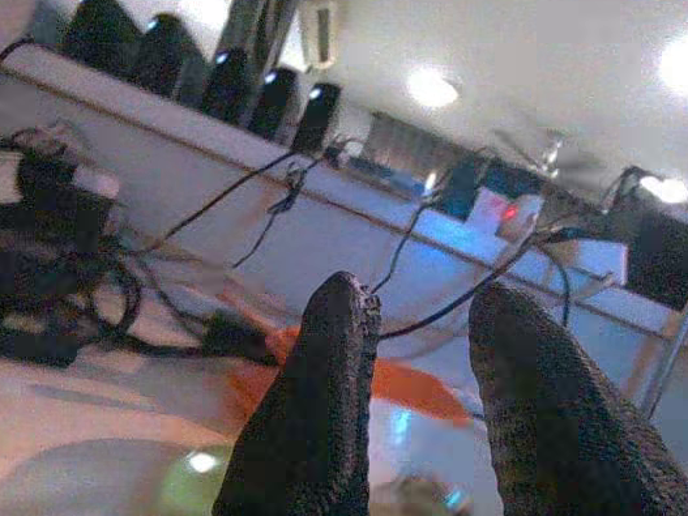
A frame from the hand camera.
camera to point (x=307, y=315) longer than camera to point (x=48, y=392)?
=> no
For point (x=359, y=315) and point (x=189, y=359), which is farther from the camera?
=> point (x=189, y=359)
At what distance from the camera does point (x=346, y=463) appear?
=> 0.060 m
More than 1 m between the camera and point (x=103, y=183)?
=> no
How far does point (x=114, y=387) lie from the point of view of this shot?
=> 0.404 m
